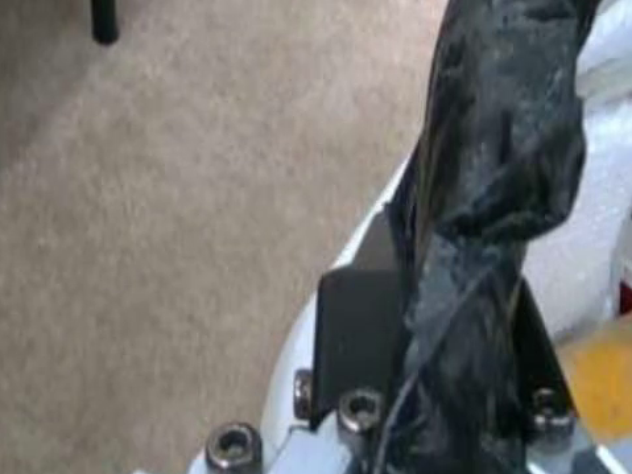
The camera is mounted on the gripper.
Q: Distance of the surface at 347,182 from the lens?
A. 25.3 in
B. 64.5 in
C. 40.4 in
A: A. 25.3 in
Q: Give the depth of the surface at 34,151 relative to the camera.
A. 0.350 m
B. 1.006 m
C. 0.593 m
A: C. 0.593 m
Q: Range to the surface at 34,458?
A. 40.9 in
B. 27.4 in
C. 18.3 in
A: C. 18.3 in
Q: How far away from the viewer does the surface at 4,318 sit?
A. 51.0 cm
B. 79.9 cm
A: A. 51.0 cm
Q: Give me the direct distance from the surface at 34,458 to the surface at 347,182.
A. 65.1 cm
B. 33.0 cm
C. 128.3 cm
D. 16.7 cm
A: B. 33.0 cm
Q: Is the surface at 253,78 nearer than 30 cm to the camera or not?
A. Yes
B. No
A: B. No
